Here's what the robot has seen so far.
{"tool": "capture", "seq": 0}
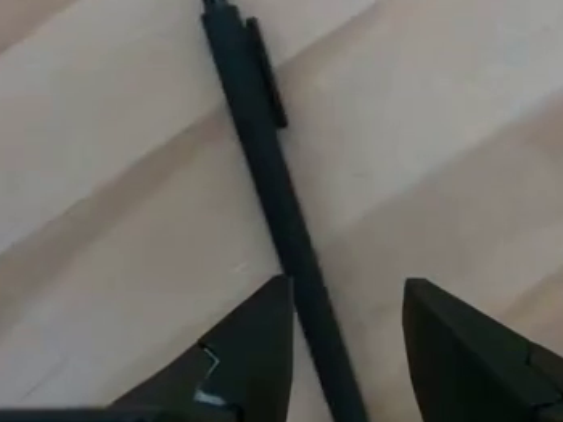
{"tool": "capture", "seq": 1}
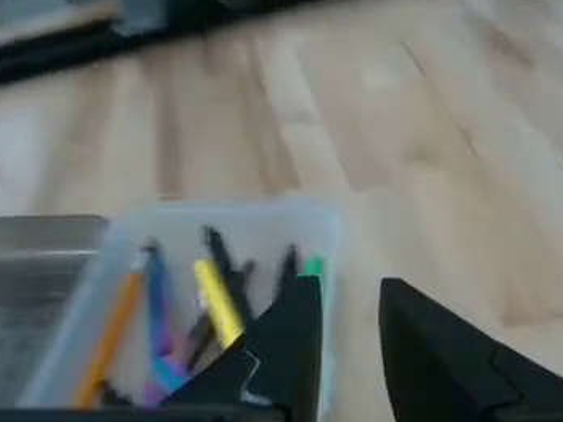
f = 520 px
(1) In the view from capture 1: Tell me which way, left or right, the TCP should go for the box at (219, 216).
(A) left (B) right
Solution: (A) left
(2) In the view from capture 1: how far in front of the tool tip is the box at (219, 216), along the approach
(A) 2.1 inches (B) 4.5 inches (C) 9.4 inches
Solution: (C) 9.4 inches
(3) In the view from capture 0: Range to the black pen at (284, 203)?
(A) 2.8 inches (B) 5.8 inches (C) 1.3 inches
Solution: (B) 5.8 inches
